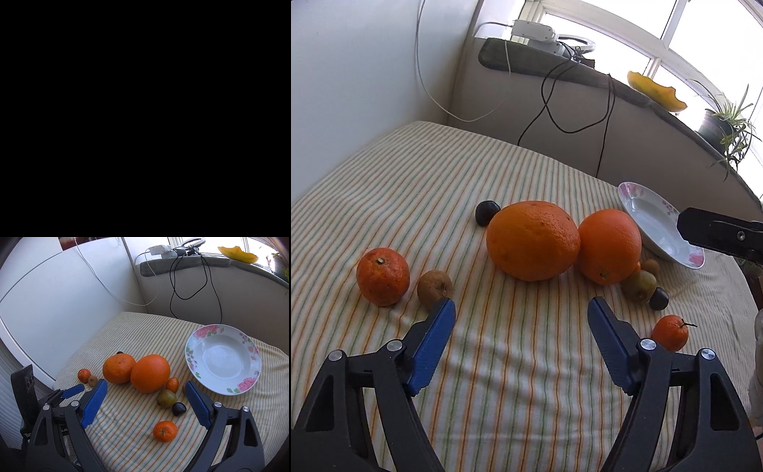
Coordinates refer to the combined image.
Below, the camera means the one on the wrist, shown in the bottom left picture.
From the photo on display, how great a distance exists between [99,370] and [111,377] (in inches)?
3.61

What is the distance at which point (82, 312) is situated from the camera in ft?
1.172

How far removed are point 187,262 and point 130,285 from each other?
0.991 ft

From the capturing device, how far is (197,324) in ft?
0.959

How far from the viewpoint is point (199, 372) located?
0.578 feet

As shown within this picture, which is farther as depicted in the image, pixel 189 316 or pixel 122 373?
pixel 189 316

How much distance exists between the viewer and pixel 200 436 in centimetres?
11.9

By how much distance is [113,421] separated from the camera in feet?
0.576

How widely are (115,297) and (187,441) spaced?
1.792 feet

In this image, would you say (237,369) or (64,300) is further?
(64,300)

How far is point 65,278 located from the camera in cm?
25.1

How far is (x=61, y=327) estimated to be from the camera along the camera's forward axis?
30.7cm

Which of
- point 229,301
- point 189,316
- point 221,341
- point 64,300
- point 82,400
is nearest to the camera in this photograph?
point 82,400

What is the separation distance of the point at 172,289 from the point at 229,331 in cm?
33.6

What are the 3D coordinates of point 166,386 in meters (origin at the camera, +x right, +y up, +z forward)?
(0.038, -0.062, 0.186)

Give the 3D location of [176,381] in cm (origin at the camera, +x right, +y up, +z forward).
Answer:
(5.6, -5.4, 18.6)

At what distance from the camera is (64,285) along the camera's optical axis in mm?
258

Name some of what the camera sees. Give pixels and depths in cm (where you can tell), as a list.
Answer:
- white cabinet wall (54, 300)
- kumquat (172, 384): 18.3 cm
- dark plum (178, 408): 15.0 cm
- grey windowsill (180, 265): 32.8 cm
- yellow dish (238, 254)
- green fruit (166, 397): 16.2 cm
